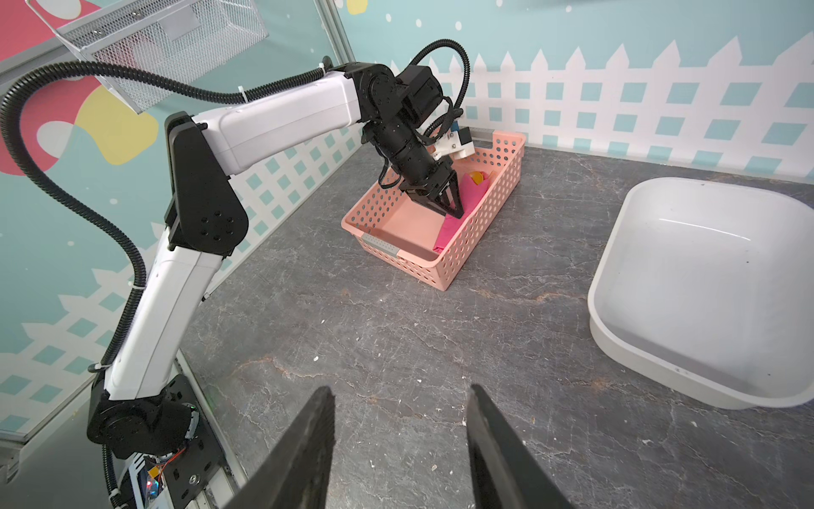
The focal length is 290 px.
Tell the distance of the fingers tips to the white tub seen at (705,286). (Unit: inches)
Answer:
17.4 in.
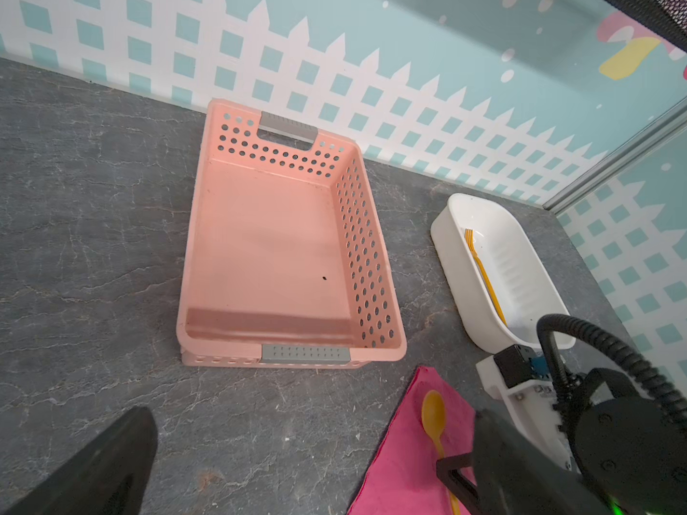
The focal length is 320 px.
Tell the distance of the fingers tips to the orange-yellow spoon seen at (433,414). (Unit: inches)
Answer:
13.3 in.
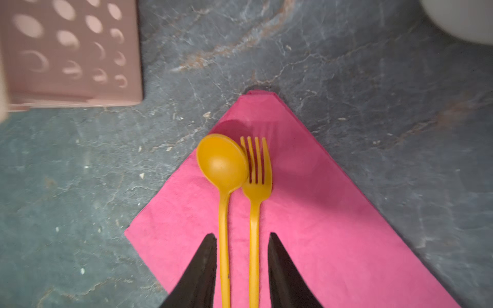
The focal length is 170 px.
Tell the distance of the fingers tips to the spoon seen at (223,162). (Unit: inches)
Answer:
2.0 in.
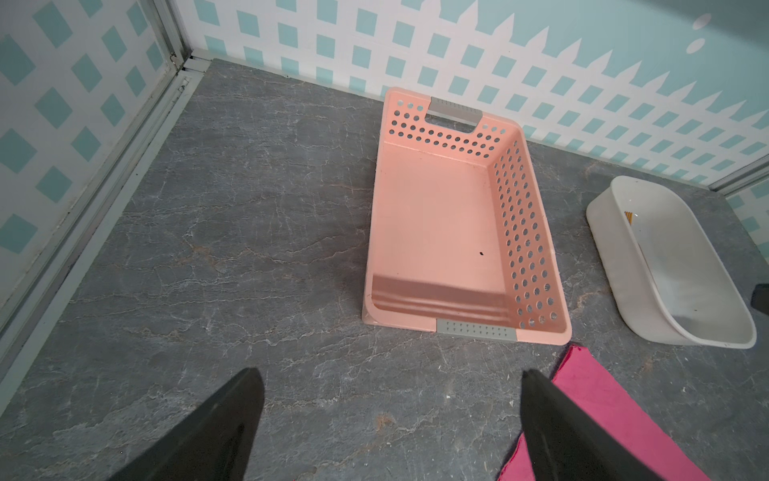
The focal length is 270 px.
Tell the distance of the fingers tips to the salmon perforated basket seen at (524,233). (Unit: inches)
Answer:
12.5 in.
